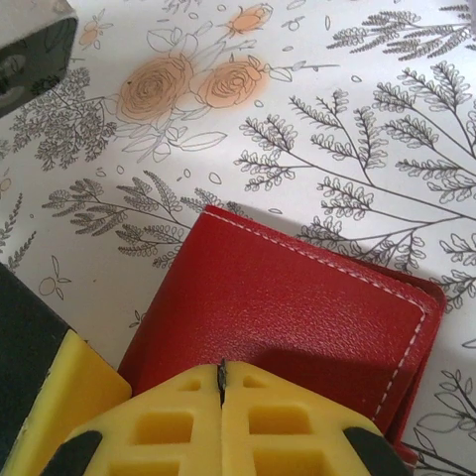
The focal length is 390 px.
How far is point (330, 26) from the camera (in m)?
0.160
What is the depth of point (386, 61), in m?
0.142
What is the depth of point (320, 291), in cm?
10.1
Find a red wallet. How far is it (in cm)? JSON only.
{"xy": [343, 326], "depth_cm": 9.6}
